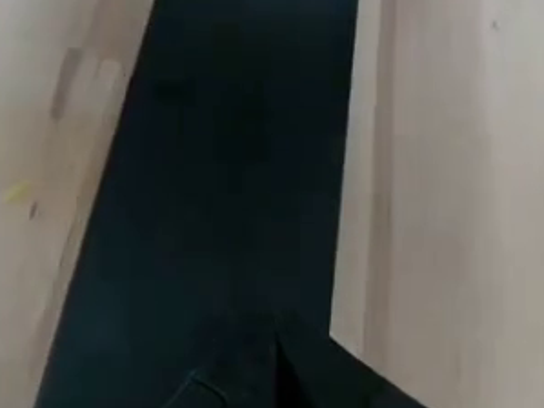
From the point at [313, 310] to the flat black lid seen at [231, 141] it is 0.036 metres.
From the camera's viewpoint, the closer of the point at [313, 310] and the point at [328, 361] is the point at [328, 361].
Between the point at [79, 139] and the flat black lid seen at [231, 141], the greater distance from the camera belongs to the point at [79, 139].
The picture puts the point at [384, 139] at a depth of 0.189 metres.
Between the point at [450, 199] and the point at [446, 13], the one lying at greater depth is the point at [446, 13].
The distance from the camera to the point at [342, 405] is 0.068 metres.
